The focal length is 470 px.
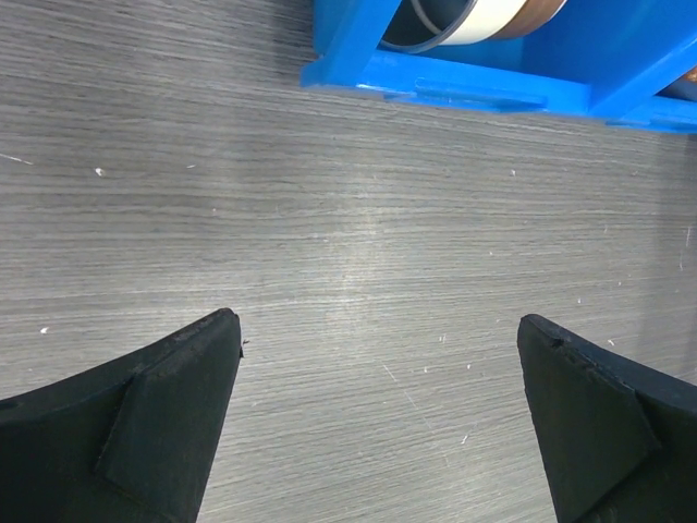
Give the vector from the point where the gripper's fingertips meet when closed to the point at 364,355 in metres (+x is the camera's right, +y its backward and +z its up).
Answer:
(0.000, -0.130, -0.037)

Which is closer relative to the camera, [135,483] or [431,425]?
[135,483]

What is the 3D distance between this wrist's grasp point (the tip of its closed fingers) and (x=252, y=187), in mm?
113

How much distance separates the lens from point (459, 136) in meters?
0.268

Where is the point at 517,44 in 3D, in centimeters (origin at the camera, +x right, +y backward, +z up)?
(9.7, -26.2, 12.4)

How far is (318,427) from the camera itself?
0.279m

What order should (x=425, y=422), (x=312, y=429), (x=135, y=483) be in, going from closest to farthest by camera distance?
(x=135, y=483) → (x=312, y=429) → (x=425, y=422)

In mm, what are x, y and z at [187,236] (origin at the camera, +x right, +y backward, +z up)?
(-75, -226, 11)

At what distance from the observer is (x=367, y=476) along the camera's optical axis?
30.2 cm

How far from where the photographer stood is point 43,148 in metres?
0.197

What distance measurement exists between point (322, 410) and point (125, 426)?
0.657 ft

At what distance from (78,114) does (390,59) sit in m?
0.128

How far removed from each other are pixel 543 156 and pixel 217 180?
202mm

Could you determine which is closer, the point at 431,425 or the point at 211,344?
the point at 211,344

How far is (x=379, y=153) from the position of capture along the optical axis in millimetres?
252

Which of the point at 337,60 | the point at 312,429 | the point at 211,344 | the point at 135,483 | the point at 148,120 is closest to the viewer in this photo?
the point at 135,483

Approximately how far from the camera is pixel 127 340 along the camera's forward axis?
0.227m

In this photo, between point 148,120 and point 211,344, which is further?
point 148,120

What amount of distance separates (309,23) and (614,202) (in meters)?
0.249

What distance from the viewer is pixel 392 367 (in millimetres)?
289

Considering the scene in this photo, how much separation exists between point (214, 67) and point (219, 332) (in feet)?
0.441

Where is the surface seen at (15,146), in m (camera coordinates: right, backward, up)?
(-0.130, -0.194, 0.045)

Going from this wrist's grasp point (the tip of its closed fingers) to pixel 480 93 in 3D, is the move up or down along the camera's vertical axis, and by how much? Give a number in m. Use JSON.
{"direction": "up", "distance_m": 0.093}

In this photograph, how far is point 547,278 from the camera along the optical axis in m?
0.322

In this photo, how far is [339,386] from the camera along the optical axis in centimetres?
27.7

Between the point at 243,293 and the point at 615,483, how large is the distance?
19.1 cm

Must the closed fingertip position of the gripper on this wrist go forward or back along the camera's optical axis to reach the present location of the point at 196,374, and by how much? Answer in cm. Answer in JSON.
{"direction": "back", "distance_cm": 3.2}
